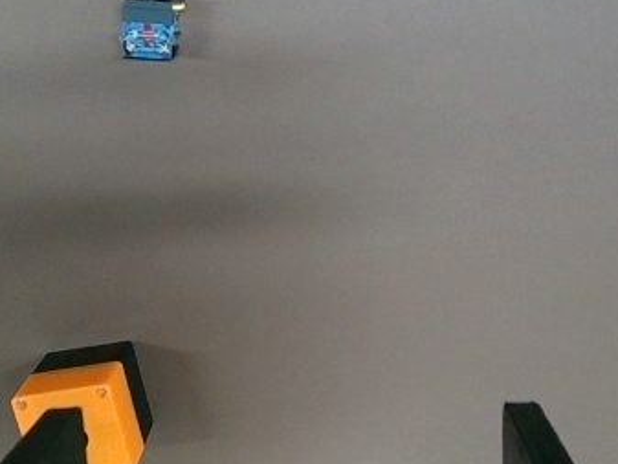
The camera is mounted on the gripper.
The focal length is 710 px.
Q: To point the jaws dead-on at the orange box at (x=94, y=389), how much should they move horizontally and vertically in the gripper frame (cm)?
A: Go 16.1 cm left and 14.1 cm down.
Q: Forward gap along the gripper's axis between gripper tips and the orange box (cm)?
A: 32.2 cm or so.
